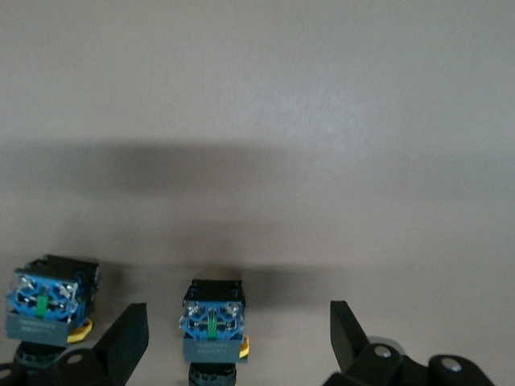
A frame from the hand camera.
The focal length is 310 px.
Q: Check the distance from my fingertips to the green strip at (42, 305). (Unit: mm) Number only.
A: 109
